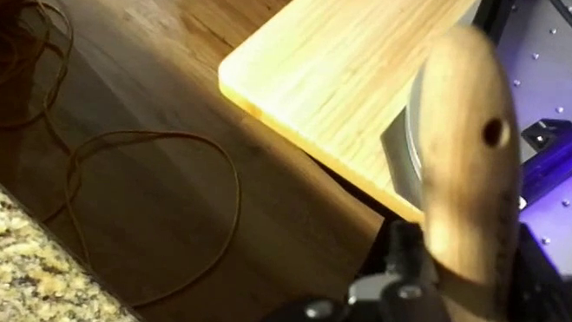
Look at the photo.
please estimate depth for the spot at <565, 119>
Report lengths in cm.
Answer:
46.8 cm.
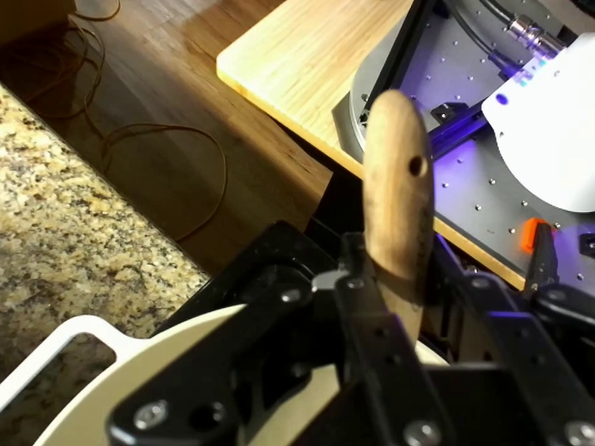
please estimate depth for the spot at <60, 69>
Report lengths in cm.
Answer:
149.3 cm.
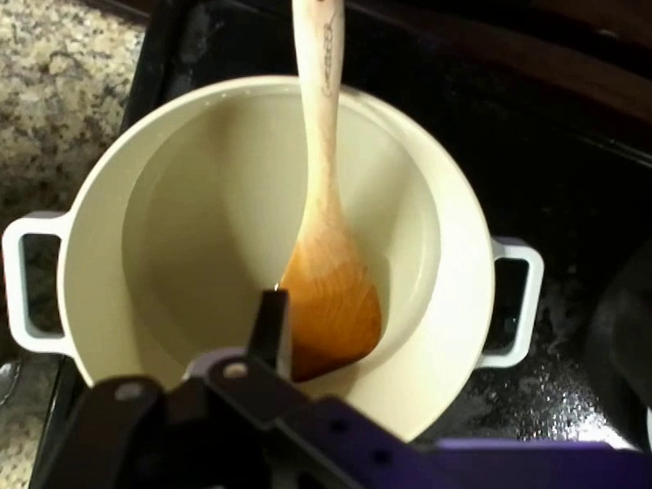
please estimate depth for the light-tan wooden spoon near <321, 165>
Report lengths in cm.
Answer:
33.5 cm.
